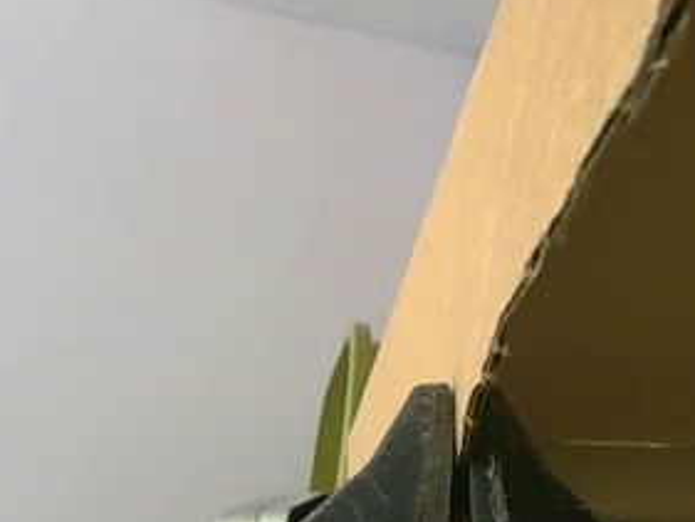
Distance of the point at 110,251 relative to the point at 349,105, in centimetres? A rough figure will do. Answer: about 24 cm
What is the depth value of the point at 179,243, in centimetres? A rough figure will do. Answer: about 81 cm
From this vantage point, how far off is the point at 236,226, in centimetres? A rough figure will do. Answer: about 82 cm
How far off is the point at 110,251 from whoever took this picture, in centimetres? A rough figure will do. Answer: about 81 cm
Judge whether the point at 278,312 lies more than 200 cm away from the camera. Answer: no
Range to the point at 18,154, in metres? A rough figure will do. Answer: about 0.82 m
